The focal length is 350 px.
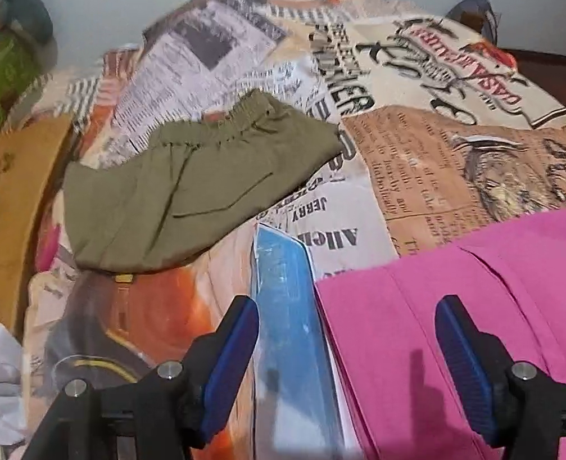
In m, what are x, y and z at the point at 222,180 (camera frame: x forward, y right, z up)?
(0.378, -0.068, 0.054)

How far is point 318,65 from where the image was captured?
0.500 meters

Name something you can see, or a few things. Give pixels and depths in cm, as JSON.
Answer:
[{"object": "newspaper-print bedspread", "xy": [458, 167], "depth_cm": 29.5}]

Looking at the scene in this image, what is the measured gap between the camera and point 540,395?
5.5 centimetres

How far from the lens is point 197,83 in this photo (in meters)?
0.503

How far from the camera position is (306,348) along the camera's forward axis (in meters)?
0.193

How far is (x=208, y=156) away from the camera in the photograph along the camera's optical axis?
1.340 feet

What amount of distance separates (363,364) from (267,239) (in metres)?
0.134

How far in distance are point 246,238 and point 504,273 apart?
0.202 m

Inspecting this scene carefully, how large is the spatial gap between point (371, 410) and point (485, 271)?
10.6 cm

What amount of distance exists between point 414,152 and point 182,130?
0.291 m

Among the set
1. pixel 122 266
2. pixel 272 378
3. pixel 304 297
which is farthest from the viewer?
pixel 122 266

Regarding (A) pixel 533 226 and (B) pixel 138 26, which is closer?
(A) pixel 533 226

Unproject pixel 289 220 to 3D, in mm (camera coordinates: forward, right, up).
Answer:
(280, 5, 8)

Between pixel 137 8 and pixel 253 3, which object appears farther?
pixel 137 8

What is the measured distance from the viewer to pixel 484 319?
165 millimetres

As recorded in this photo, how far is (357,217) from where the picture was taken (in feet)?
0.862

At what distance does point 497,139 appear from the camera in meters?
0.322
